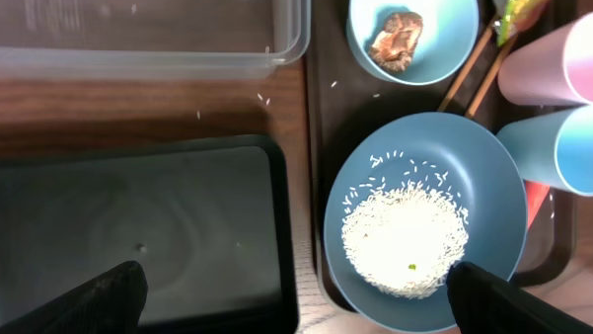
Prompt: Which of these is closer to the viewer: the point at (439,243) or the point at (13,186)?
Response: point at (13,186)

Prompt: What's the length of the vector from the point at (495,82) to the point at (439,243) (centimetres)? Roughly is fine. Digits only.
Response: 18

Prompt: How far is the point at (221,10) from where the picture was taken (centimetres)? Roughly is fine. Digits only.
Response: 29

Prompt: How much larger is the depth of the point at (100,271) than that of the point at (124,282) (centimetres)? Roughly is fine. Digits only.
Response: 20

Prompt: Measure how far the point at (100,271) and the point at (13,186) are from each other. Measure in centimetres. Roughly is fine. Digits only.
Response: 10

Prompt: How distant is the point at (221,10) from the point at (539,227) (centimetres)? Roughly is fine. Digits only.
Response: 41

